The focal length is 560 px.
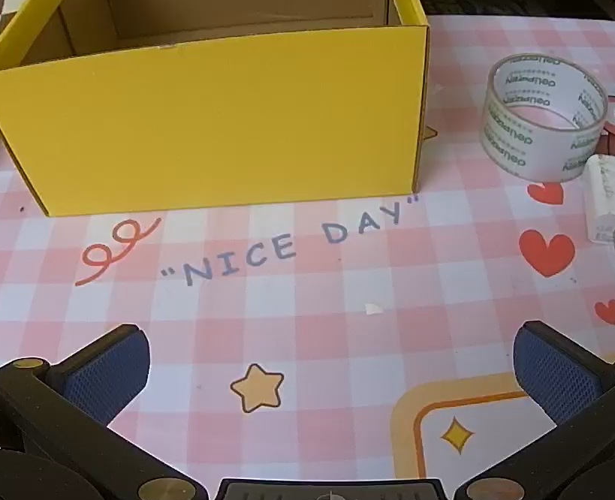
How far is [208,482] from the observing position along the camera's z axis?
0.244 metres

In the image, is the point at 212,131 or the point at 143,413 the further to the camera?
the point at 212,131

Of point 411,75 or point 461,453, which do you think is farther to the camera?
point 411,75

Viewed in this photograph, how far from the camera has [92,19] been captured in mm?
402

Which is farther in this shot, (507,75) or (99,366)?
(507,75)

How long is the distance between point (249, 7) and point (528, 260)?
0.315 m

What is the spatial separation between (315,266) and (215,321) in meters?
0.063

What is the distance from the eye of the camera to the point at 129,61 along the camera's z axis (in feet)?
0.835

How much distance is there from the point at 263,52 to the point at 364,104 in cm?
6.0

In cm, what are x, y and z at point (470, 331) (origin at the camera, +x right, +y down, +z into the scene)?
(8.4, 4.3, 28.1)

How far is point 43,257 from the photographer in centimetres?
32.8

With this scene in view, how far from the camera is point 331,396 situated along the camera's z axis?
26.7cm

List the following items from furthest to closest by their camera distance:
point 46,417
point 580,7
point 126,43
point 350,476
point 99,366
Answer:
1. point 580,7
2. point 126,43
3. point 350,476
4. point 99,366
5. point 46,417

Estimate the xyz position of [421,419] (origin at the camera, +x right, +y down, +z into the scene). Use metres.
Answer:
(0.053, 0.082, 0.256)

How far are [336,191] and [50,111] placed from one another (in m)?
0.172

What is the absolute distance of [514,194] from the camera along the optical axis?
33.4 cm

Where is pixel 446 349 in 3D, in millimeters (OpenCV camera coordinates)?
(70, 52, 277)

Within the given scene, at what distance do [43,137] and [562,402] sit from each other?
0.291 metres

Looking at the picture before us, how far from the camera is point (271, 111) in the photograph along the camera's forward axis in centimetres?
28.2

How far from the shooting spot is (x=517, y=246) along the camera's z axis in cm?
31.0

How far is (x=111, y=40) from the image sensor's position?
44.8 centimetres

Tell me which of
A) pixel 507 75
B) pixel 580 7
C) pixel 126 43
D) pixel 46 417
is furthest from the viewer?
pixel 580 7

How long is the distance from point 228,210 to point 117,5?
24.1cm
